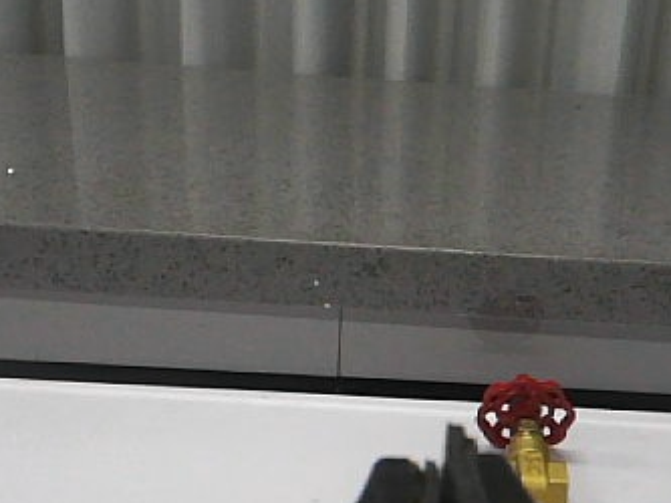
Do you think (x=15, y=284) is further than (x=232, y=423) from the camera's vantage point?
Yes

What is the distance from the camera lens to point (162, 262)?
1.912ft

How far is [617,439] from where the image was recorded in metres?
0.55

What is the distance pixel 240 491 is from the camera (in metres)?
0.50

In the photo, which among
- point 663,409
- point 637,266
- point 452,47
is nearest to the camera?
point 637,266

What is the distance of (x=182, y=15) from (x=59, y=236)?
1.926 feet

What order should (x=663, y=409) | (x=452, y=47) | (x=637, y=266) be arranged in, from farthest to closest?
1. (x=452, y=47)
2. (x=663, y=409)
3. (x=637, y=266)

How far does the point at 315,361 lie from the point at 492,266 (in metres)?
0.12

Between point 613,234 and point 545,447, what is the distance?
16.2 centimetres

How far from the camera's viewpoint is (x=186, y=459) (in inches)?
20.66

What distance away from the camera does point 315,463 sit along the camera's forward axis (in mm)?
521

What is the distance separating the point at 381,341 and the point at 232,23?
629 millimetres

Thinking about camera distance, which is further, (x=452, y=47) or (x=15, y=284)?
(x=452, y=47)

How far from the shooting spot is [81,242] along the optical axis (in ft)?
1.91

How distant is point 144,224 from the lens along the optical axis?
58.6cm

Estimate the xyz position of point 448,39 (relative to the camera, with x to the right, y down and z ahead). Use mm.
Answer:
(126, -236, 1103)

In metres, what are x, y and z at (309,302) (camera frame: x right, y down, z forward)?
(-0.015, 0.030, 0.583)

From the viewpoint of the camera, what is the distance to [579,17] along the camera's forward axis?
1080 mm

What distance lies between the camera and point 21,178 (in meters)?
0.67

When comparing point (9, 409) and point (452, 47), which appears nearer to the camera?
point (9, 409)

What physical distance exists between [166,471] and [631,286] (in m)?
0.28

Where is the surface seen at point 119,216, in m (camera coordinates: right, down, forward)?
(-0.125, -0.020, 0.597)

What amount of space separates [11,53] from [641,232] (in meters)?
0.83
